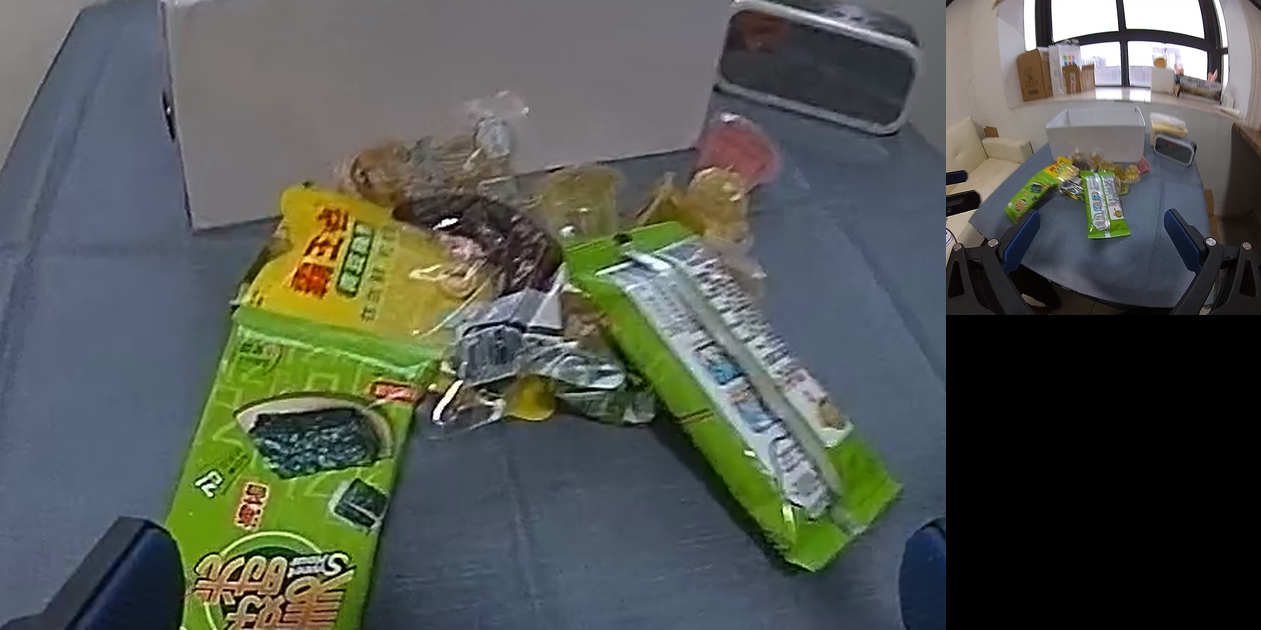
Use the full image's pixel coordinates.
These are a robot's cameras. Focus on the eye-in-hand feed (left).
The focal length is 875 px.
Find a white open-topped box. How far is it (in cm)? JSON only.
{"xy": [422, 14], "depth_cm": 37.2}
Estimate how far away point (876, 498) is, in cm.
32.1
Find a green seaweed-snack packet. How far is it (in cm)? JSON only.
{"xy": [287, 525], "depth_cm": 26.0}
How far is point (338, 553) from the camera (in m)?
0.252
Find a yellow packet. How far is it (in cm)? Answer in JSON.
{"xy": [351, 262], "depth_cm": 33.8}
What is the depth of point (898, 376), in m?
0.379
